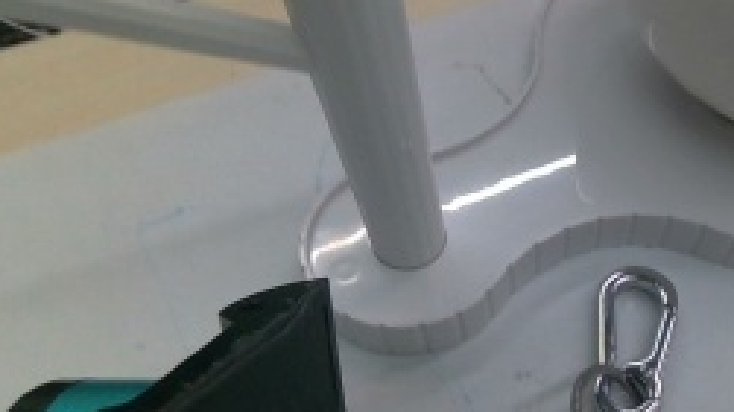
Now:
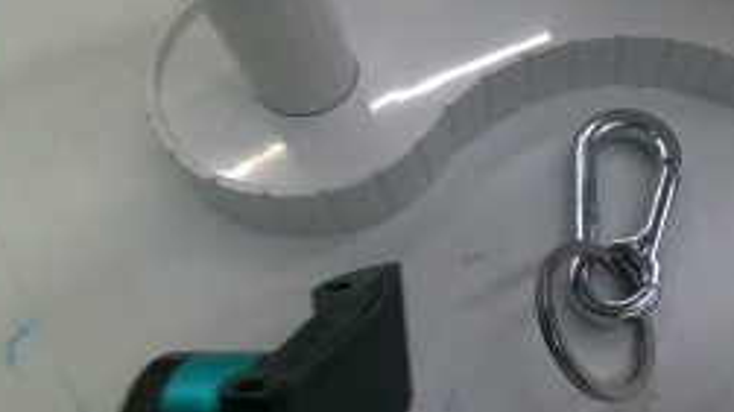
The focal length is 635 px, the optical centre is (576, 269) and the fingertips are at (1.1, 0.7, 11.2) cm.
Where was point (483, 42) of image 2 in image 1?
[536, 217]
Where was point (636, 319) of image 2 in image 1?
out of view
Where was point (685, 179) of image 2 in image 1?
[682, 319]
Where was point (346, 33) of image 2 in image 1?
[442, 210]
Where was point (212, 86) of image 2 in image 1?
[347, 247]
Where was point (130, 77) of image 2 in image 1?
[286, 237]
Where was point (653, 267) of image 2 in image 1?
[656, 385]
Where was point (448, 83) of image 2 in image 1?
[510, 247]
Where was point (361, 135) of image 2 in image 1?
[449, 285]
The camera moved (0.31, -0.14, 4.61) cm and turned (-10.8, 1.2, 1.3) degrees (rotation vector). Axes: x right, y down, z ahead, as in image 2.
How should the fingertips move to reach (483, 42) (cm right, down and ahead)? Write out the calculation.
In image 1: (536, 217)
Lens distortion: small
With the camera's turn undone = (536, 217) rotated by (10.8, -1.2, -1.3) degrees = (518, 94)
Shift in y = 94 - 42 = 52 px
Pixels from centre = 94 - 269 = -175 px
Depth = (focal length · move down - pixels from centre · move ahead) / shift = (635 · (-0.14) - (-175) · 4.61) / 52 = (-88.9 - (-806.75)) / 52 = 717.85 / 52 = 13.8 cm
Right of the camera = (x - centre x) · depth / focal length = (483 - 576) · 13.8 / 635 = -2.0 cm
Down from the camera = (y - centre y) · depth / focal length = (42 - 269) · 13.8 / 635 = -4.9 cm
Offset = (right, down, depth) - fingertips = (-2.0, -4.9, 13.8) - (1.1, 0.7, 11.2) = (-3.1, -5.6, 2.6) cm
If I closed now, would that point be between the fingertips? no
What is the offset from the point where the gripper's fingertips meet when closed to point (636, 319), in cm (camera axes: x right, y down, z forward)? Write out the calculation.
In image 1: out of view, so can't triangulate
Depth by eye ≈ 12.4 cm
Right of the camera = (x - centre x) · depth / focal length = (636 - 576) · 12.4 / 635 = 1.2 cm
Down from the camera = (y - centre y) · depth / focal length = (319 - 269) · 12.4 / 635 = 1.0 cm
Offset = (right, down, depth) - fingertips = (1.2, 1.0, 12.4) - (1.1, 0.7, 11.2) = (0.1, 0.3, 1.2) cm
If I closed now, would that point be between the fingertips? maybe
